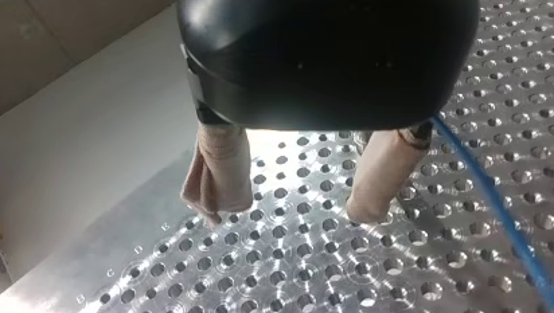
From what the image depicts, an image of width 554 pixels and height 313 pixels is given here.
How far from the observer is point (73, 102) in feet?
6.224

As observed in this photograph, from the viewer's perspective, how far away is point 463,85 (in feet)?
0.878

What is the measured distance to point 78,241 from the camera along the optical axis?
26.7 centimetres

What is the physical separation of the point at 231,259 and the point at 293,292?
0.042m

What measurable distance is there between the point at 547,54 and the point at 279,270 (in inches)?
8.76

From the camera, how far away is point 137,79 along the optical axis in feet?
6.214

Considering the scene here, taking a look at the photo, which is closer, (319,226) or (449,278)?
(449,278)

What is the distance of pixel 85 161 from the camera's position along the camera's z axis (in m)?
1.542

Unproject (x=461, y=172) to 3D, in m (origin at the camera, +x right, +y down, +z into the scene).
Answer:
(0.100, 0.009, 0.220)

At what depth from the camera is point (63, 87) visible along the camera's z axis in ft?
6.691

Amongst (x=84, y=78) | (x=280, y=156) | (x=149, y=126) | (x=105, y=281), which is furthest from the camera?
(x=84, y=78)

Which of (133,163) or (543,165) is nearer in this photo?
(543,165)

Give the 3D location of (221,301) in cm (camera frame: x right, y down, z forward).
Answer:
(-2.8, 7.4, 20.6)

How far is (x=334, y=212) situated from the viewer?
0.225m

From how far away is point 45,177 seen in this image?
1534 millimetres

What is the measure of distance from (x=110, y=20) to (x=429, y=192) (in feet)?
7.744
